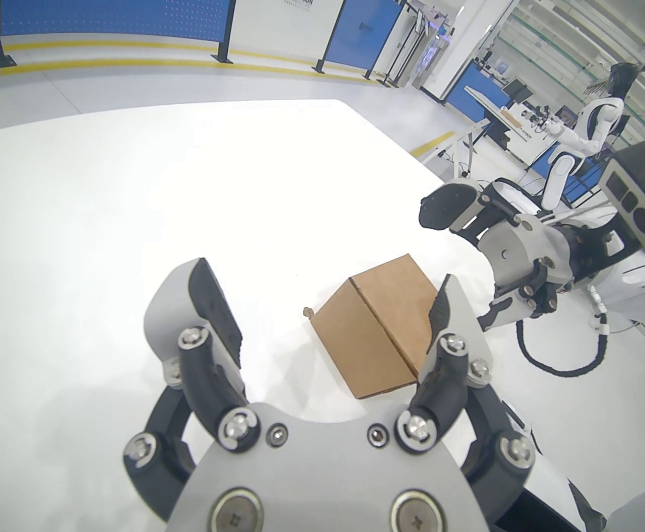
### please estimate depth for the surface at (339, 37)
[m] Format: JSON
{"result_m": 2.74}

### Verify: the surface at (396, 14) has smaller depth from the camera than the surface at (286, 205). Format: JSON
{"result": false}

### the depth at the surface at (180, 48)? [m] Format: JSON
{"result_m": 1.74}

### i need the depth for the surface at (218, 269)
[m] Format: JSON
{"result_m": 0.22}

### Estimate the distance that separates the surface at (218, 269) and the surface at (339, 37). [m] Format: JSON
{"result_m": 3.73}

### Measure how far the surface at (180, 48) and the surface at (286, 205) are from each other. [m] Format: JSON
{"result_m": 2.43}

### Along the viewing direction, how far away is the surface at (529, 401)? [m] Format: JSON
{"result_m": 1.21}

